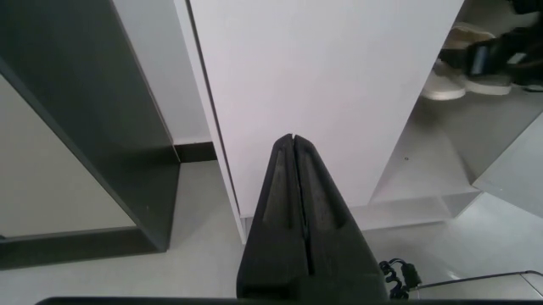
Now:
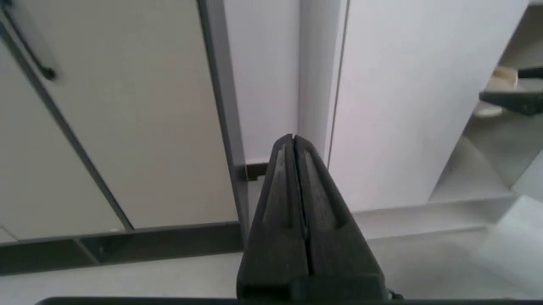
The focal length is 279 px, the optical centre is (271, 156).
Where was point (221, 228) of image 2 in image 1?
[123, 231]
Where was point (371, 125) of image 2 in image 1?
[273, 119]
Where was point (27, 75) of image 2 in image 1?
out of view
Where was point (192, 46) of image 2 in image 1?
out of view
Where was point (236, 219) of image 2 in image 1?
[132, 224]
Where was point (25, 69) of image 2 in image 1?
out of view
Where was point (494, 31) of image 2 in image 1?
out of view
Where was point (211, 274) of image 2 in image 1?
[119, 280]
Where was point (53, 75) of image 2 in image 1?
out of view
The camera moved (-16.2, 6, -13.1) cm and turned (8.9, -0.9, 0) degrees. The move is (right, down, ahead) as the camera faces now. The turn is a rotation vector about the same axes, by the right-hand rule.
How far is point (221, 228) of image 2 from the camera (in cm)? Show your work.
Match in image 1: (123, 231)
Lens distortion: small
Corrected for the turn = (123, 231) rotated by (-8.9, 0.9, 0) degrees = (120, 279)
Parallax in x = 120 − 221 = -101 px
Pixels from centre = 120 − 271 = -151 px
Depth = (focal length × move right − pixels from centre × move ahead) ÷ parallax = (279 × (-16.2) − (-151) × (-13.1)) ÷ (-101) = (-4519.8 − 1978.1) ÷ (-101) = -6497.9 ÷ (-101) = 64.3 cm
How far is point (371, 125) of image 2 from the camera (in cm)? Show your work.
Match in image 1: (273, 119)
Lens distortion: small
Corrected for the turn = (273, 119) rotated by (-8.9, 0.9, 0) degrees = (277, 163)
Parallax in x = 277 − 371 = -94 px
Pixels from centre = 277 − 271 = 6 px
Depth = (focal length × move right − pixels from centre × move ahead) ÷ parallax = (279 × (-16.2) − 6 × (-13.1)) ÷ (-94) = (-4519.8 − (-78.6)) ÷ (-94) = -4441.2 ÷ (-94) = 47.2 cm
